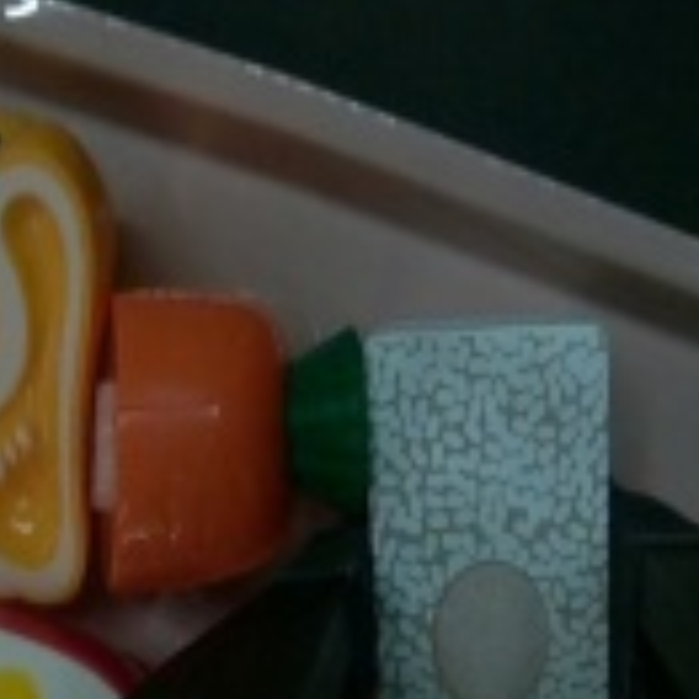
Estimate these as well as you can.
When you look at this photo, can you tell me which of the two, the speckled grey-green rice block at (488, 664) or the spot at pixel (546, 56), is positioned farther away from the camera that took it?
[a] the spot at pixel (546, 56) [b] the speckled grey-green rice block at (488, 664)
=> [a]
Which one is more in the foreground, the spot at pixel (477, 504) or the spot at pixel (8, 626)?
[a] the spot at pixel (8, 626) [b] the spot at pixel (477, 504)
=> [b]
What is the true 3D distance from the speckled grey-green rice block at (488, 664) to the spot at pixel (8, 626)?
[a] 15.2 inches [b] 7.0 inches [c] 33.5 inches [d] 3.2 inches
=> [d]
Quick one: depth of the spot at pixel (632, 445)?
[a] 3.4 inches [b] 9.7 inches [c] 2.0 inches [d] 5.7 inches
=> [d]
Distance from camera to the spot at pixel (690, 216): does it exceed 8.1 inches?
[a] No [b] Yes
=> [a]
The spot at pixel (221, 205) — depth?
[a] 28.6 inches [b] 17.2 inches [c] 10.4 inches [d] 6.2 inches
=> [d]
